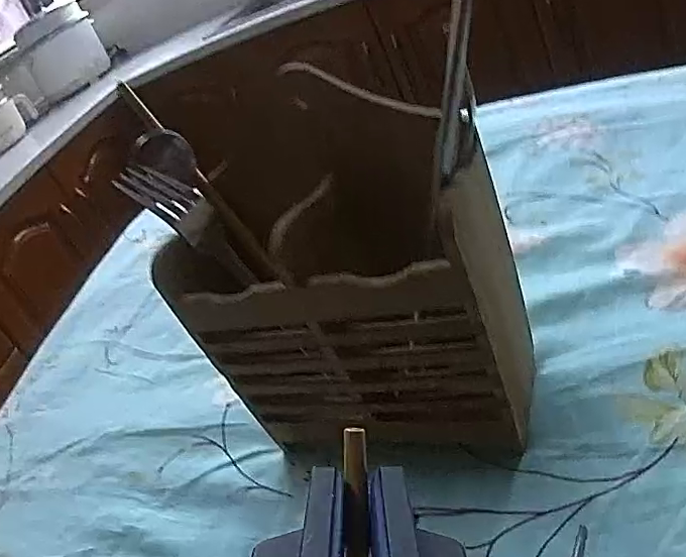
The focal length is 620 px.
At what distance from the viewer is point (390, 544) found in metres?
0.086

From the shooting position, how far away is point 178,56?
132.1 centimetres

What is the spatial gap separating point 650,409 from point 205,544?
219 mm

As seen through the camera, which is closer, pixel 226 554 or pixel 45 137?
pixel 226 554

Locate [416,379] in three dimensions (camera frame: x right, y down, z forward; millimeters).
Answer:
(30, 41, 247)

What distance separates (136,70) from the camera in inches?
57.13

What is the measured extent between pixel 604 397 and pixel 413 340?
10.0cm

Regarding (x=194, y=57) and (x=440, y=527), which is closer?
(x=440, y=527)

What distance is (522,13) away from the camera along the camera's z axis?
1091 millimetres

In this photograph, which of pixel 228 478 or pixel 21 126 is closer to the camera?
pixel 228 478

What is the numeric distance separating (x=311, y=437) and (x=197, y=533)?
0.253 feet

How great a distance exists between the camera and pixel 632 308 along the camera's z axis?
0.293 meters

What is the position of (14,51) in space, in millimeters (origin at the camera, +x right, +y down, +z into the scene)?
(-975, -691, 1581)

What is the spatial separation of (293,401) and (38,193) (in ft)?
3.511

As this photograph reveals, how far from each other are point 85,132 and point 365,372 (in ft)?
4.087

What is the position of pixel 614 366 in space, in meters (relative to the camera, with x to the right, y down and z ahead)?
(0.128, 0.040, 0.270)

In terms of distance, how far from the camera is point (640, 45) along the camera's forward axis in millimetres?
1061

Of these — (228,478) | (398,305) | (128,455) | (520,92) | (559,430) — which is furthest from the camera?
(520,92)

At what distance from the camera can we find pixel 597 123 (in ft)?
1.440

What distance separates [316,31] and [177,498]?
1101mm

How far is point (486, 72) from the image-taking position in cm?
118.5

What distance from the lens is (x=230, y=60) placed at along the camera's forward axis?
129.1 centimetres

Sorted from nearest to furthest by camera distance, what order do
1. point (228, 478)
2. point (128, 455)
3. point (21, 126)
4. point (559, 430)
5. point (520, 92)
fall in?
1. point (559, 430)
2. point (228, 478)
3. point (128, 455)
4. point (520, 92)
5. point (21, 126)
